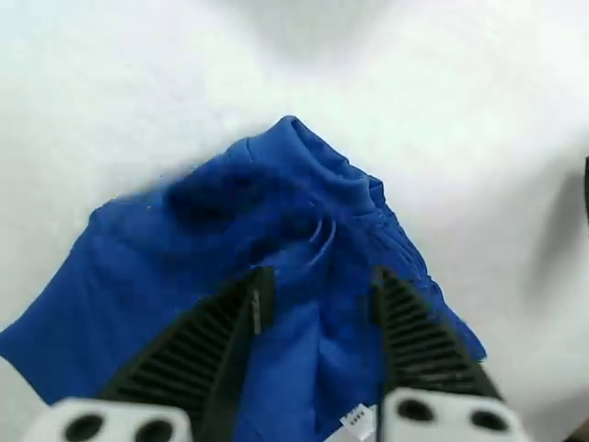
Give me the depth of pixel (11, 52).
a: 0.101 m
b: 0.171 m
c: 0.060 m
b
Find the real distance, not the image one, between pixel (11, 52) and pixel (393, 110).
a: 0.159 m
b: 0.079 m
a
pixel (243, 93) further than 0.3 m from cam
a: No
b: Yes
a
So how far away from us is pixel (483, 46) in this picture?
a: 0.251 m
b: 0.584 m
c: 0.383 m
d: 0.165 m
d
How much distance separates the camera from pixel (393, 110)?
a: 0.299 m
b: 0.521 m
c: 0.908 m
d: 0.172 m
d
